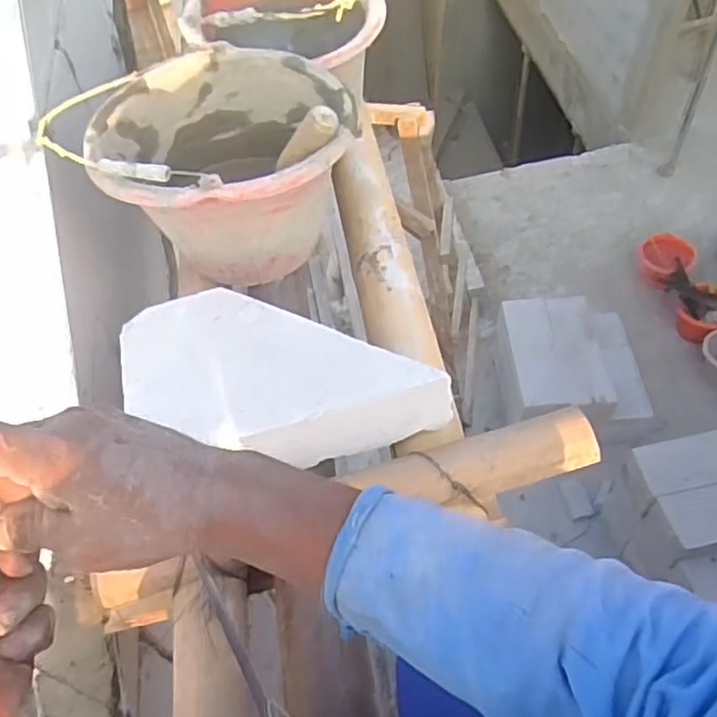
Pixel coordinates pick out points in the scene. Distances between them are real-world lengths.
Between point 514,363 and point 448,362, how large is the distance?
43.3 centimetres

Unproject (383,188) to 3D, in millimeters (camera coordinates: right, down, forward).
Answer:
(37, -250, 1009)

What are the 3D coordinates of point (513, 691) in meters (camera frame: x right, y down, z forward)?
(0.064, 0.138, 0.284)

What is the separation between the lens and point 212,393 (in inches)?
26.50

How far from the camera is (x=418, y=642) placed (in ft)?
0.949

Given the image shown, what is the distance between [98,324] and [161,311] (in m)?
0.223

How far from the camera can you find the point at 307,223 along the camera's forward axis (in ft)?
2.705

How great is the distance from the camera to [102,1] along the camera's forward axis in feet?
4.377

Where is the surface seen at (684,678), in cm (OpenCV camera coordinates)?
(11.8, 11.7, 24.9)

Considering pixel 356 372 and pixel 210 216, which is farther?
pixel 210 216

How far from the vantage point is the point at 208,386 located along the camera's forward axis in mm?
678

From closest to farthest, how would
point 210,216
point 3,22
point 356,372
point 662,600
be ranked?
point 662,600, point 356,372, point 210,216, point 3,22

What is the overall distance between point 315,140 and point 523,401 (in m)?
2.185

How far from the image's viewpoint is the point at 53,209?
2.707 ft

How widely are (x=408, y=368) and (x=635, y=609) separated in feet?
1.307

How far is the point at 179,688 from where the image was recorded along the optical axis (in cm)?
63.2

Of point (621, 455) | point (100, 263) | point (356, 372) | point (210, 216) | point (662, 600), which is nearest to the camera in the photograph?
point (662, 600)

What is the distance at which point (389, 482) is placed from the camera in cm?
68.5

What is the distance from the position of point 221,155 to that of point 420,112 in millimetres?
1368

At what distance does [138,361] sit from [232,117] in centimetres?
38.2

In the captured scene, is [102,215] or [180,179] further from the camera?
[102,215]

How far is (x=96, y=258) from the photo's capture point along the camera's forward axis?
0.993 meters

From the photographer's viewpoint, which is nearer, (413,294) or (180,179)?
(180,179)
